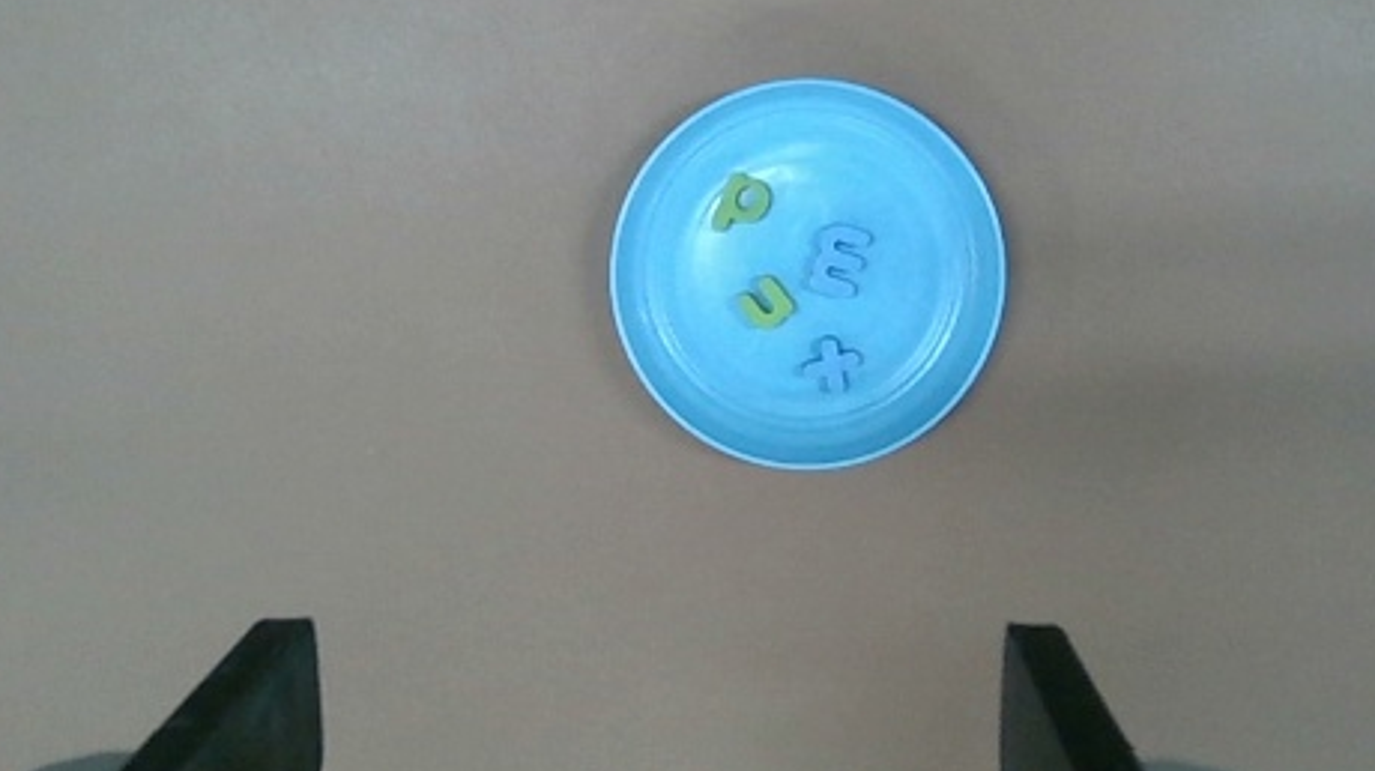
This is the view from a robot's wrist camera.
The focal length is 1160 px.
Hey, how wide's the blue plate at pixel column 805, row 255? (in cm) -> 19.9 centimeters
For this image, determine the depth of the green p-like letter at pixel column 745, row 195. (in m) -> 0.604 meters
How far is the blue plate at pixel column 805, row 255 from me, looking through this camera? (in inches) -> 23.9 inches
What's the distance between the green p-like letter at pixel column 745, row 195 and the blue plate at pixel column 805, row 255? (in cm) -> 4.4 centimeters
